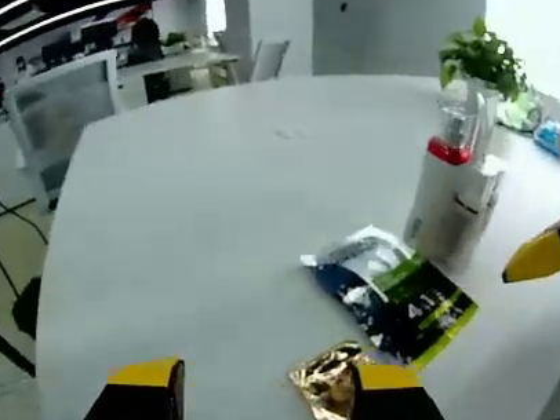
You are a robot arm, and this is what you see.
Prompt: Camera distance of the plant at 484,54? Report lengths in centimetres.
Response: 77

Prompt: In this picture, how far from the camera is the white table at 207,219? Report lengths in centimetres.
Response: 36

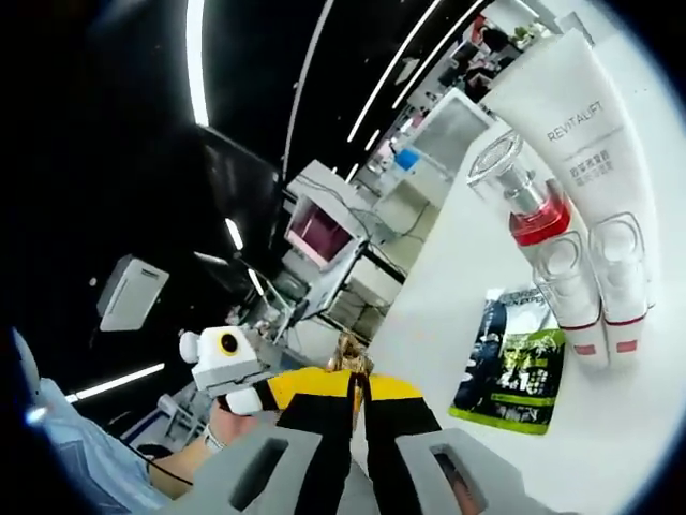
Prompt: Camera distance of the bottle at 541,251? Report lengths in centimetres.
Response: 8

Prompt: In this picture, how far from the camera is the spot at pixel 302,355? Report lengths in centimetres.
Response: 158

